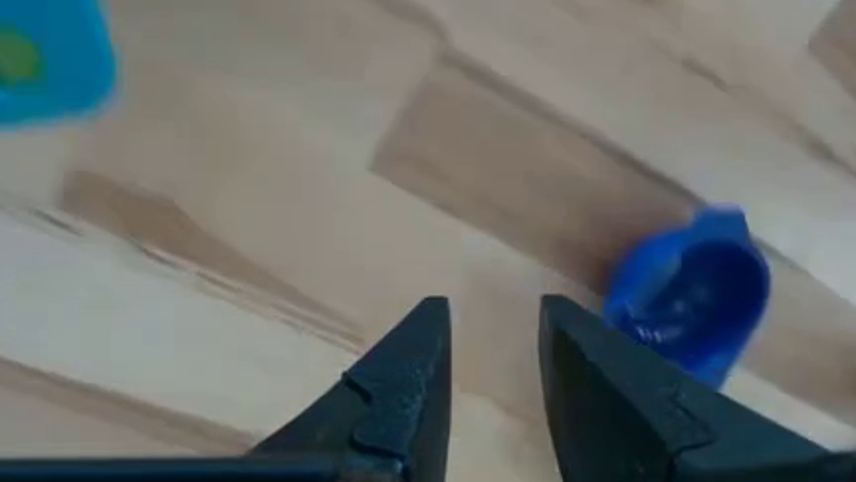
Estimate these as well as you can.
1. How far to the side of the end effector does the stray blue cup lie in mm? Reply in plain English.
Measured sideways from the fingers, the position of the stray blue cup is 71 mm right.
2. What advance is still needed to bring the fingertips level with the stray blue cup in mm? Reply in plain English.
The forward offset of the stray blue cup from the gripper's fingertips along the approach axis is 96 mm.
